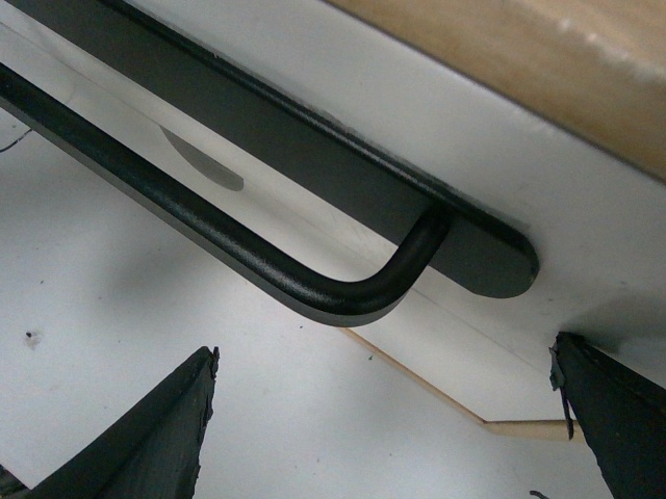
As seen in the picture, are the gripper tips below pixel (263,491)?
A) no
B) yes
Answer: A)
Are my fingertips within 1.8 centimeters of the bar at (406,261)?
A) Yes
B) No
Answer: B)
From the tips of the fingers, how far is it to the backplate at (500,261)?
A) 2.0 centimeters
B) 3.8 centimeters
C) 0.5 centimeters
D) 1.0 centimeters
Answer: B)
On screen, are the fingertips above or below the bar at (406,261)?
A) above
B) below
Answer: B)
